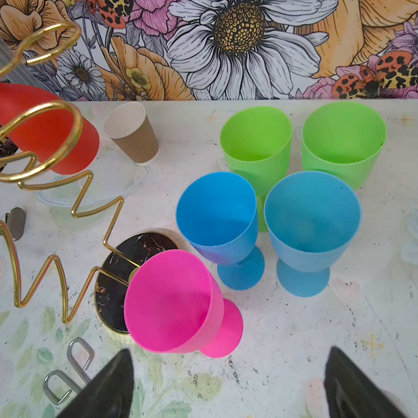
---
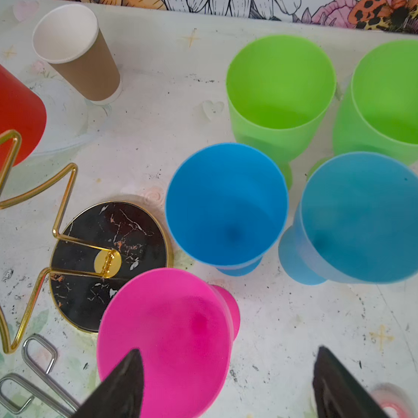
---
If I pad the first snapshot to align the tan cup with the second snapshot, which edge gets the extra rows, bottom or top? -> bottom
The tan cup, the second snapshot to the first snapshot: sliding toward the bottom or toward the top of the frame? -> toward the bottom
